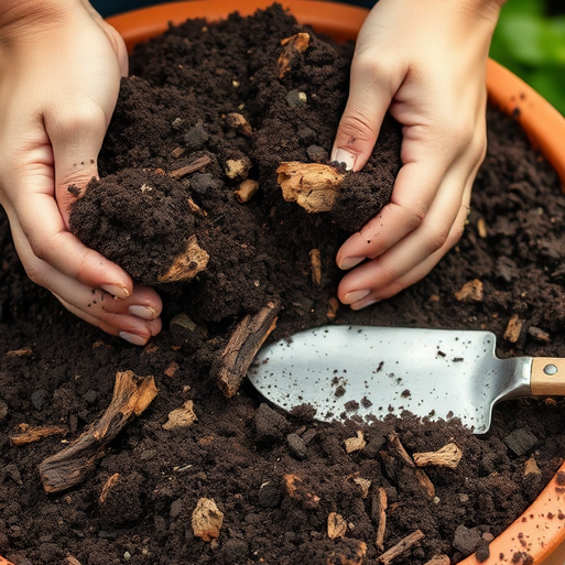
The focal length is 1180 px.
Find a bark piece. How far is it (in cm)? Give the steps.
Position in the image: (98, 433)
Edges: (45, 491), (151, 376)
Size in the image = sqrt((151 - 45)**2 + (491 - 376)**2) = 156 px
Physical size ~ 8.7 cm
Depth = focal length * physical size / size in the image = 1180 * 8.7 / 156 = 65.8 cm
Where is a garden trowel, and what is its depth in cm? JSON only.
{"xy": [449, 373], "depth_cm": 68.9}
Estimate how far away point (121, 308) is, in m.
0.668
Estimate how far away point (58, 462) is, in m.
0.651
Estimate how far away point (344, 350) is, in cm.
69.9
